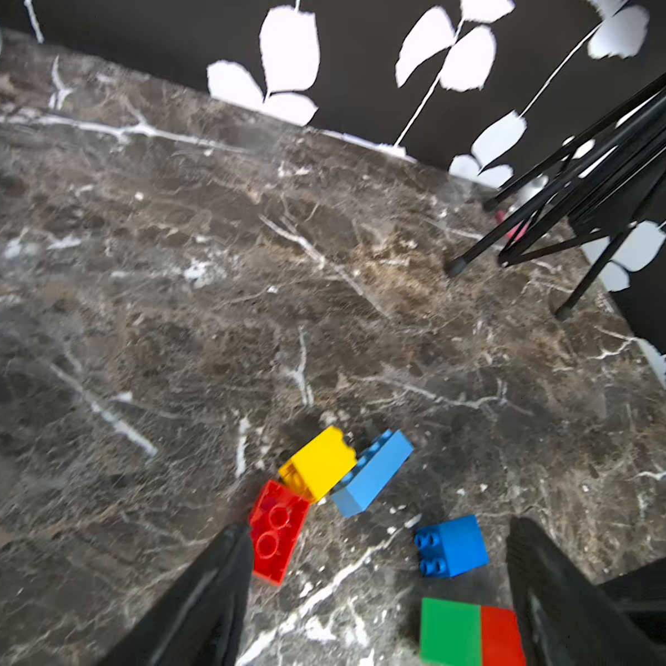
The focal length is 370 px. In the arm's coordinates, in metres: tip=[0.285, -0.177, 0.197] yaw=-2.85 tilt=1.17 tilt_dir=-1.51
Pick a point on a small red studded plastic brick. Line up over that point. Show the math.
Small red studded plastic brick: at (277, 530)
Spot straight below the gripper: (231, 585)
Offset right in the image ≈ 0.018 m
Offset up in the image ≈ 0.027 m
Image right, in the arm's axes = (cos(yaw), sin(yaw)) = (cos(-2.85), sin(-2.85)) = (-0.958, -0.287)
Image up, in the arm's axes = (-sin(yaw), cos(yaw)) = (0.287, -0.958)
Move = offset right * image right + offset up * image up = 0.018 * (-0.958, -0.287) + 0.027 * (0.287, -0.958) = (-0.009, -0.031) m
Target = tip + move = (0.285, -0.177) + (-0.009, -0.031) = (0.276, -0.208) m
Distance to move = sqrt((-0.009)^2 + (-0.031)^2) = 0.032 m
Lined up before the move (within 0.02 m)? 0.032 >= 0.02, so no
